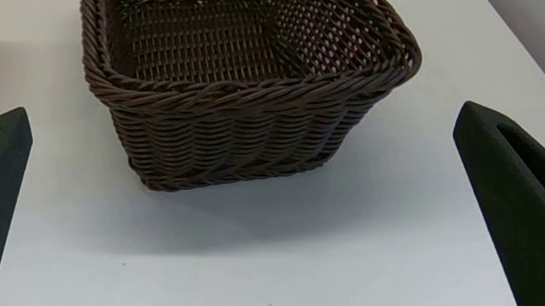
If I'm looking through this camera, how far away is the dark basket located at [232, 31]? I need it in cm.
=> It's 50.1 centimetres away.
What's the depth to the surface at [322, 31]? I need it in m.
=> 0.422 metres or so.
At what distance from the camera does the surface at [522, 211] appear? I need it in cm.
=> The depth is 10.3 centimetres.
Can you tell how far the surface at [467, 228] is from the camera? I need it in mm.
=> Maybe 357 millimetres.
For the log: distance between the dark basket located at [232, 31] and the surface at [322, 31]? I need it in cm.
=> approx 11.0 centimetres
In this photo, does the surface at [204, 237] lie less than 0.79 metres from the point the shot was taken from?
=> Yes.
